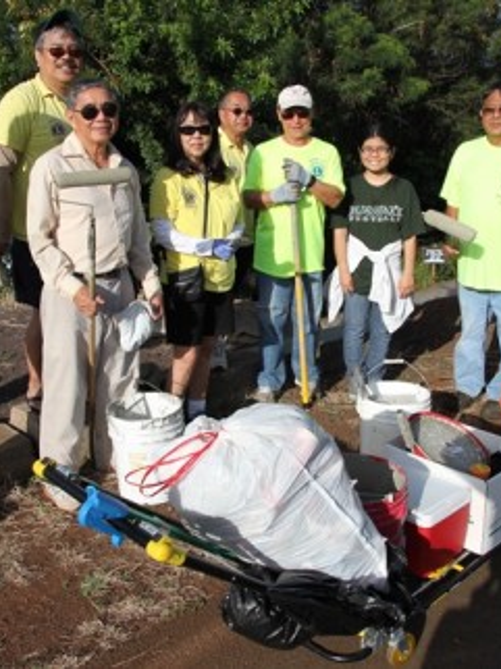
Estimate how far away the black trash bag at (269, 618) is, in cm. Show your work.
Endpoints: (224, 597), (306, 640)
Actual size: about 30.5 cm
Size in pixels = sqrt((306 - 224)^2 + (640 - 597)^2) = 93 px
Focal length: about 780 px
Depth = focal length * actual size / size in pixels = 780 * 30.5 / 93 = 255.8 cm
